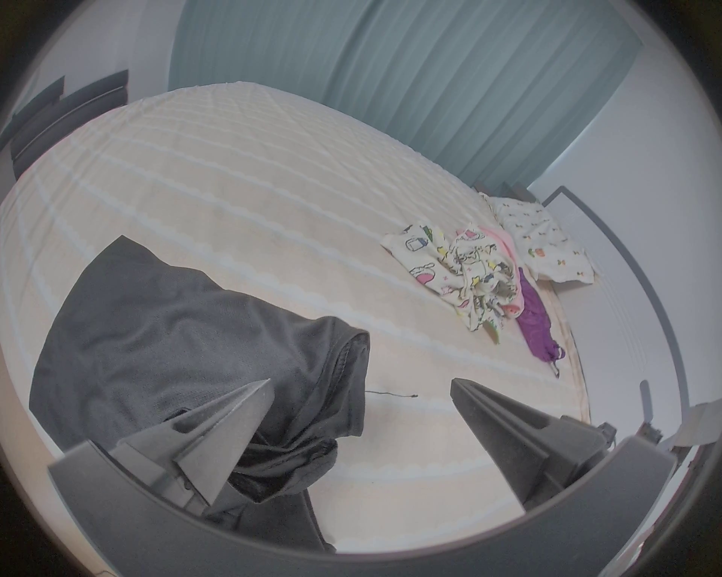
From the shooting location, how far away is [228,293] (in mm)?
148

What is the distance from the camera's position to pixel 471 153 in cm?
111.9

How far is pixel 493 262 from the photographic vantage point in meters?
0.31

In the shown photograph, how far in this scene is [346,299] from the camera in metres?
0.23

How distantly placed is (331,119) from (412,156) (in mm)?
402

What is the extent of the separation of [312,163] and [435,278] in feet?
1.11

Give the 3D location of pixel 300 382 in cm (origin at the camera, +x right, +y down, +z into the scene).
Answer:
(-4.9, 7.7, 14.7)

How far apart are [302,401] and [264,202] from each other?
0.26 metres

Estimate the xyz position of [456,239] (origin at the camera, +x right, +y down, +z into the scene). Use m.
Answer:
(0.209, -0.108, 0.391)

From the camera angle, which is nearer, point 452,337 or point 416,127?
point 452,337

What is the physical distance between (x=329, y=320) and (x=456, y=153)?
1575 mm

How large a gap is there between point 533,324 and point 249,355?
568mm

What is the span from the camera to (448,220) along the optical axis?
1.673ft

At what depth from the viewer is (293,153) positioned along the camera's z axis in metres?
0.36

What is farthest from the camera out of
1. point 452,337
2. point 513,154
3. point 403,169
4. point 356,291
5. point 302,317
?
point 513,154

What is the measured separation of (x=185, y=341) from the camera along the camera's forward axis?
11.2 centimetres

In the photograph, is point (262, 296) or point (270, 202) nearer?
point (262, 296)

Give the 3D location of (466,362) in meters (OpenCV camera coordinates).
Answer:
(0.157, 0.110, 0.258)

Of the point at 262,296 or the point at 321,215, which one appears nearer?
the point at 262,296

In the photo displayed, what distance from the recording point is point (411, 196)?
48.2 cm

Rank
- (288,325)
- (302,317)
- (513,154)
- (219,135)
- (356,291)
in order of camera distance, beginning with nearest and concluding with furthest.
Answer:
(288,325)
(302,317)
(356,291)
(219,135)
(513,154)

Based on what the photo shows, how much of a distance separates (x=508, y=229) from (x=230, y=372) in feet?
3.63

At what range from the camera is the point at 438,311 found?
28.7 centimetres
